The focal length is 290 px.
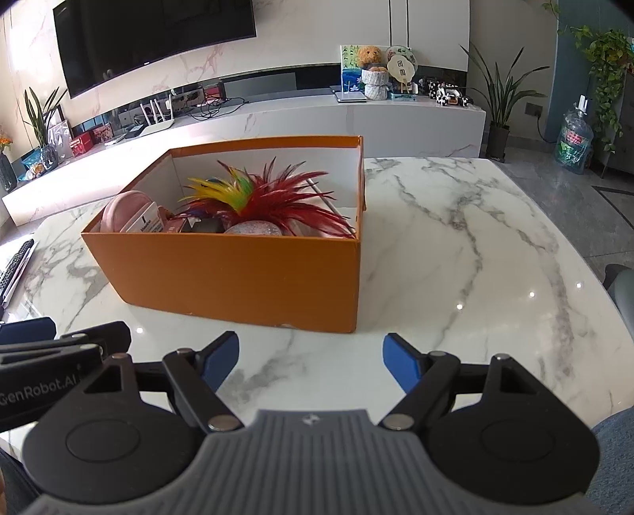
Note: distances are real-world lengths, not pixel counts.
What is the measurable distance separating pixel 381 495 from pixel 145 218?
1.018 ft

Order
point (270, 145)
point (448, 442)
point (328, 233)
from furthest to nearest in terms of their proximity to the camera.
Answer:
point (270, 145), point (328, 233), point (448, 442)

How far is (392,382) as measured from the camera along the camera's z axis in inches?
9.74

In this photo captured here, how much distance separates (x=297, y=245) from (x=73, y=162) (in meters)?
1.942

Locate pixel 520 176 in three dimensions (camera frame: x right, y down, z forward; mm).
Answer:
(1210, -530, 1366)

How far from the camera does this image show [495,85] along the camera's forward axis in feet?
4.155

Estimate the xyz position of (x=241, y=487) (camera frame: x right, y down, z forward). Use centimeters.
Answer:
(-1.1, 3.5, 3.6)

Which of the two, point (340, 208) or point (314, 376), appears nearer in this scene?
point (314, 376)

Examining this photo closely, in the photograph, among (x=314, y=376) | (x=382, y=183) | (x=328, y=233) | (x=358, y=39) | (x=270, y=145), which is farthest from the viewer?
(x=358, y=39)

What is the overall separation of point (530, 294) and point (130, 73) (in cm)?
199.7

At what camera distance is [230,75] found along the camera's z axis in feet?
4.471

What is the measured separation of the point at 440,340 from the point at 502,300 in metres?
0.103

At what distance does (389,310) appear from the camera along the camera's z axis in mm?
306

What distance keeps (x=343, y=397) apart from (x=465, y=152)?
1.663 m

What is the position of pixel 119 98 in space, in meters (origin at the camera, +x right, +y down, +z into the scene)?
(-1.185, -1.034, 1.310)

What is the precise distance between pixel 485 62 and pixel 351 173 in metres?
1.687

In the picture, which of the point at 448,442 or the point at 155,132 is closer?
the point at 448,442

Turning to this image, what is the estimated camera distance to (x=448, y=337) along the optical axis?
0.274 m

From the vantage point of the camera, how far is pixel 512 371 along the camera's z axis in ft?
0.232

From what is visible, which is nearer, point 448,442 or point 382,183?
point 448,442

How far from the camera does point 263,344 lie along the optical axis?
28.6cm

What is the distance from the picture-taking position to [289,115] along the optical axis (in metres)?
1.316

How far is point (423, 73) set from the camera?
1.372 m
